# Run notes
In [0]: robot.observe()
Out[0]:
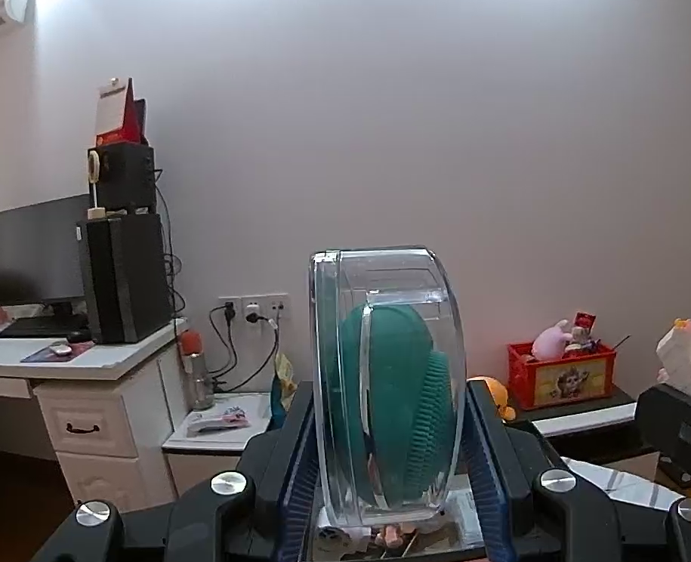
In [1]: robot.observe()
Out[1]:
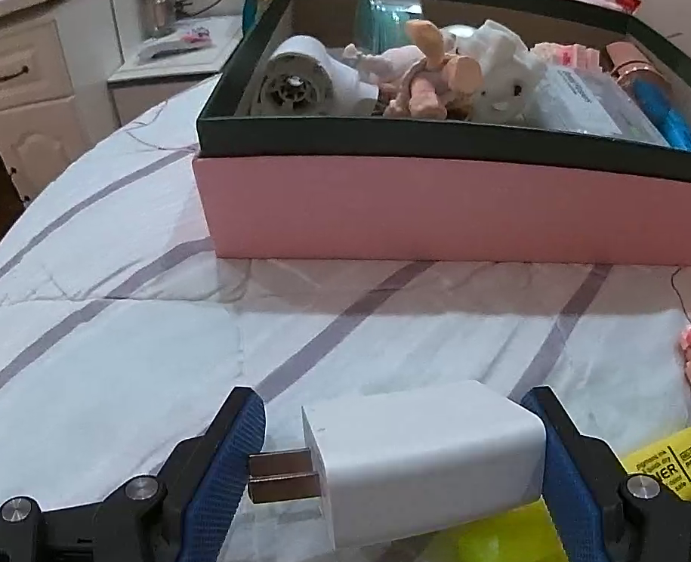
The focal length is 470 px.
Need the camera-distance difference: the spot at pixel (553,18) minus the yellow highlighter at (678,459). The spot at pixel (553,18) is more remote from the camera than the yellow highlighter at (678,459) by 0.19 meters.
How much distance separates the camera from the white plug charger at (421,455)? Relative to the camera, the white plug charger at (421,455) sits at a depth of 0.08 meters.
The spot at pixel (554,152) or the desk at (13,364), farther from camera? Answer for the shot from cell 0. Between the spot at pixel (554,152) and the desk at (13,364), the more distant from the lens is the spot at pixel (554,152).
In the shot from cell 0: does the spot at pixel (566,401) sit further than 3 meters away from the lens no
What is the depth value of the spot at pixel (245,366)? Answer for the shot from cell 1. Looking through the camera, the spot at pixel (245,366) is about 0.14 meters away.
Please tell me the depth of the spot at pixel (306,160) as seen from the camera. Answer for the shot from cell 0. The camera is separated from the spot at pixel (306,160) by 1.47 meters.
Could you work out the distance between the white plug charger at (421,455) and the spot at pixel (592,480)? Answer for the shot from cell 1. The segment joining the white plug charger at (421,455) and the spot at pixel (592,480) has a length of 0.03 meters.
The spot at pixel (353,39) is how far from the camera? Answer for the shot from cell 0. The z-distance from the camera to the spot at pixel (353,39) is 1.41 meters.
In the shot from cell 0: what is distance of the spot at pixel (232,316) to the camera The spot at pixel (232,316) lies at roughly 1.53 meters from the camera.
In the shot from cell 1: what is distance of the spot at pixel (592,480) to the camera The camera is separated from the spot at pixel (592,480) by 0.07 meters.
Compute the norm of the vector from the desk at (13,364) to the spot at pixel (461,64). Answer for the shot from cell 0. The segment joining the desk at (13,364) and the spot at pixel (461,64) has a length of 1.67 meters.
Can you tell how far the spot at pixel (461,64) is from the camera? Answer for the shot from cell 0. From the lens, the spot at pixel (461,64) is about 1.41 meters away.
